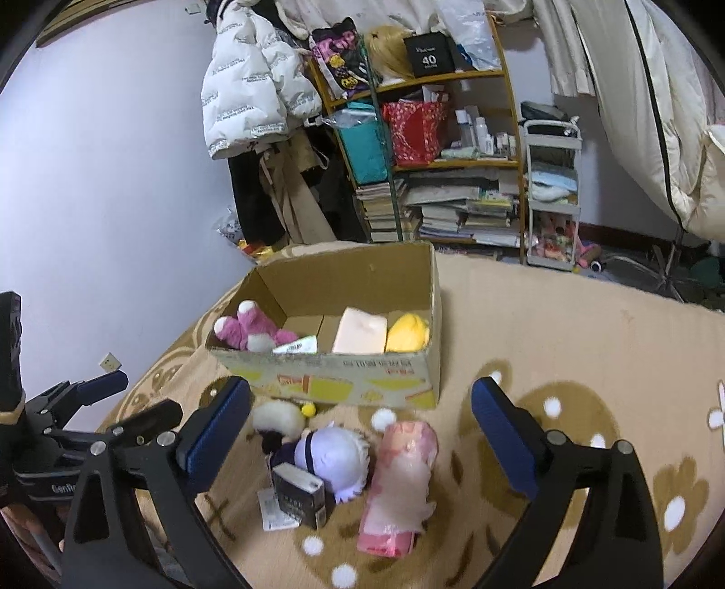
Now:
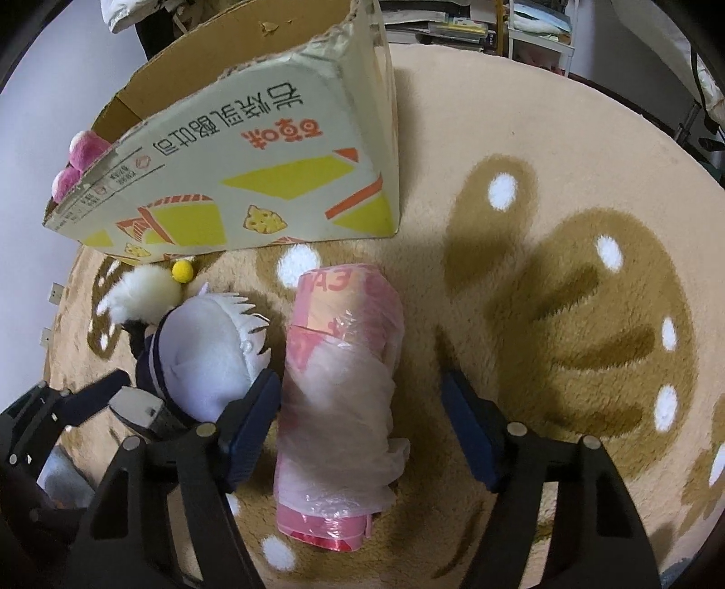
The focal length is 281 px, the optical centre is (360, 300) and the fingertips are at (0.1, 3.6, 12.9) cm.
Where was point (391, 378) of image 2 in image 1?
[430, 472]
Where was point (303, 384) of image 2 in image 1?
[386, 472]
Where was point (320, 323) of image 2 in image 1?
[398, 446]
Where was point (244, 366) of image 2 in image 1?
[359, 463]
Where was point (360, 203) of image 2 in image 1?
[422, 395]
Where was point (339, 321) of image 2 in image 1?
[408, 446]
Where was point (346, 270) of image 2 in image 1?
[412, 424]
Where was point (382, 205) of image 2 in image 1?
[431, 396]
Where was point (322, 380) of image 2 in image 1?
[397, 471]
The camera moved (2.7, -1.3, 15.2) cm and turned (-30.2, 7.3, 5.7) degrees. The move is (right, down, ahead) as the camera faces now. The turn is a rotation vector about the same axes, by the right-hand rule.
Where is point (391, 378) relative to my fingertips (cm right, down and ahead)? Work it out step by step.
Same point in image 1: (430, 472)
Lens distortion: too large to triangulate
Depth by eye ≈ 11.4 cm
Right of the camera = (x - centre x) · depth / focal length = (391 - 360) · 11.4 / 281 = 1.3 cm
Down from the camera = (y - centre y) · depth / focal length = (378 - 300) · 11.4 / 281 = 3.2 cm
Offset = (right, down, depth) - fingertips = (1.3, 3.2, 11.4) - (0.1, 3.6, 12.9) = (1.2, -0.4, -1.5) cm
Would the fingertips close on that exact spot? yes
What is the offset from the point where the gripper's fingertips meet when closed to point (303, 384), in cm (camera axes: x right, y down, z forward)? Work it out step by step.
Same point in image 1: (386, 472)
Lens distortion: too large to triangulate
Depth by eye ≈ 11.6 cm
Right of the camera ≈ -2.5 cm
Down from the camera ≈ 3.6 cm
Offset = (right, down, depth) - fingertips = (-2.5, 3.6, 11.6) - (0.1, 3.6, 12.9) = (-2.6, 0.0, -1.3) cm
Would the fingertips close on that exact spot? maybe
